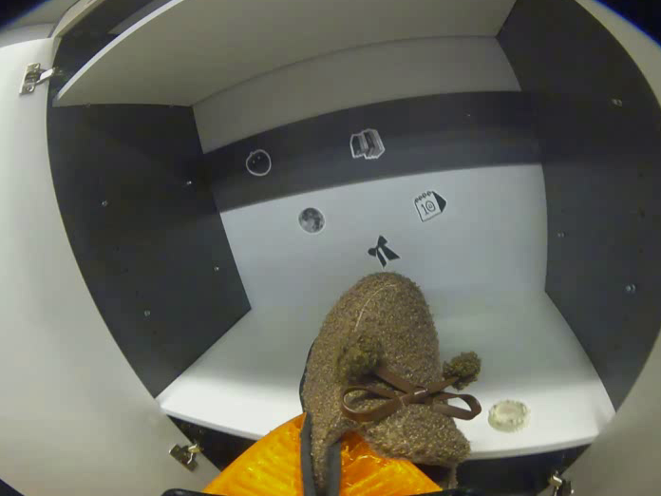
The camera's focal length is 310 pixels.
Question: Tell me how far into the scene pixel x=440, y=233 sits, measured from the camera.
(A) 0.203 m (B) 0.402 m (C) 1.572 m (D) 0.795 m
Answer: B

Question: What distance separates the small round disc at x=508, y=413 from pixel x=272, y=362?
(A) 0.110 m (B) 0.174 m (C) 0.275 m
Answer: C

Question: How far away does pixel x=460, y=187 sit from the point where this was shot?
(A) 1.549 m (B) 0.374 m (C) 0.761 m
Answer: B

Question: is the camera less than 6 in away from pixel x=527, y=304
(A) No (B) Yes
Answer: A

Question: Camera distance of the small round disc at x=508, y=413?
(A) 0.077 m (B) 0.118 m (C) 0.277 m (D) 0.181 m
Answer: D

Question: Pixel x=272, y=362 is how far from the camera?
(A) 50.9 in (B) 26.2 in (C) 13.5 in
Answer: C

